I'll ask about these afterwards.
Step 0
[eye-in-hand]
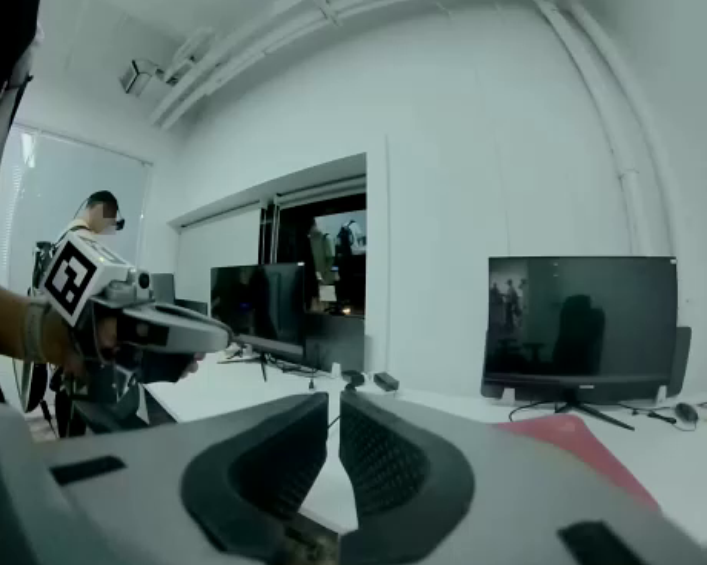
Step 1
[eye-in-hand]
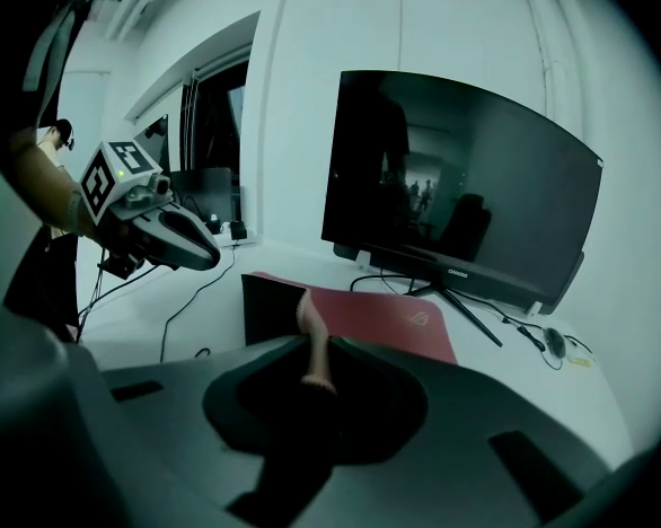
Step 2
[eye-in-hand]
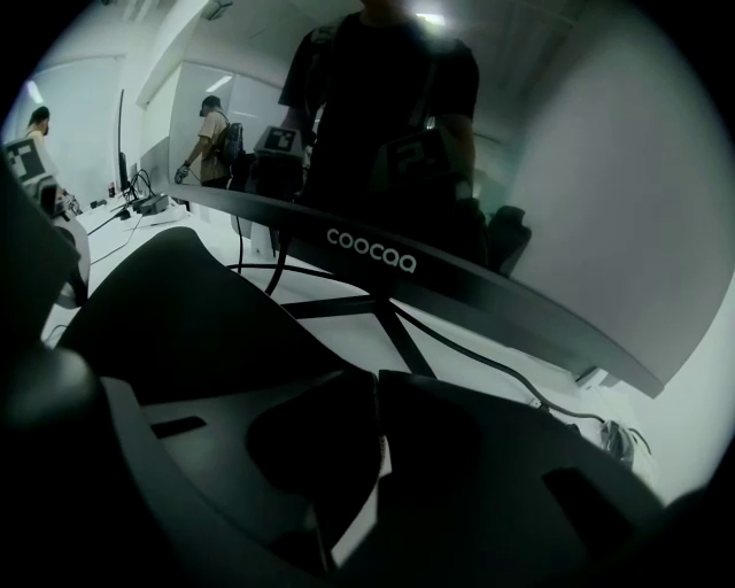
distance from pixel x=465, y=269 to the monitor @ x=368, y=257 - 4.1cm
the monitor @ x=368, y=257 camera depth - 7.6cm
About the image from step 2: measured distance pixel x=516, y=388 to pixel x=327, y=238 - 23.0cm
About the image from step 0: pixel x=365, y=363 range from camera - 97.0cm
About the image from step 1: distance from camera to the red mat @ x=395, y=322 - 32.1cm
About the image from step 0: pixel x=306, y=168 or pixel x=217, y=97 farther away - pixel x=217, y=97
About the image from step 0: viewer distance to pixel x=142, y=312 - 16.9cm
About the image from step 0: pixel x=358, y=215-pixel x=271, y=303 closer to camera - pixel x=271, y=303
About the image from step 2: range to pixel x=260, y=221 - 9.3cm
